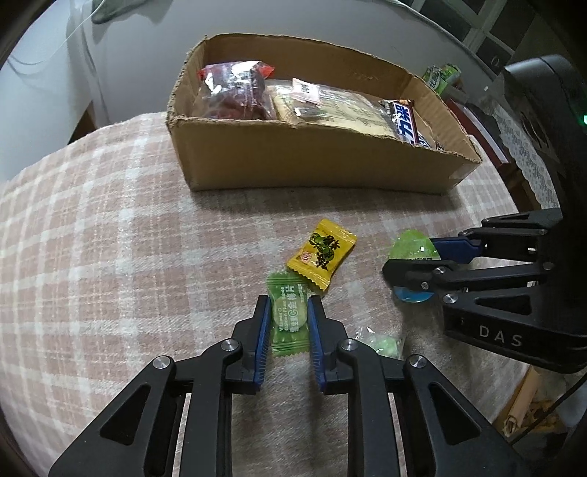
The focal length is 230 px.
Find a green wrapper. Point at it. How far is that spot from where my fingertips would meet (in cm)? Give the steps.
Where the fingertips would meet: pixel (288, 302), depth ≈ 13.1 cm
Green wrapper: pixel (286, 287), depth ≈ 13.0 cm
Forward = object depth − fingertip depth = 13.0 − 13.1 = -0.1 cm
Right of the fingertips ≈ -0.1 cm
Down from the fingertips ≈ -0.9 cm
Distance = √(forward² + right² + down²) = √((-0.1)² + (-0.1)² + (-0.9)²) = 0.9 cm
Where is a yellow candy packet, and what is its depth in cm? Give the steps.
Position in the image: (329, 244)
Opposite edges: (307, 241), (339, 263)
Apparent size = √((339 − 307)² + (263 − 241)²) = 39 px
Actual size ≈ 2.4 cm
Depth = focal length × actual size / apparent size = 230 × 2.4 / 39 = 14.2 cm
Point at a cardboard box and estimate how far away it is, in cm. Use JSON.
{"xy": [219, 153], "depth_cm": 11.2}
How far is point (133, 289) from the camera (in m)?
0.113
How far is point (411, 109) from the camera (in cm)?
16.5
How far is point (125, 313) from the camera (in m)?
0.106
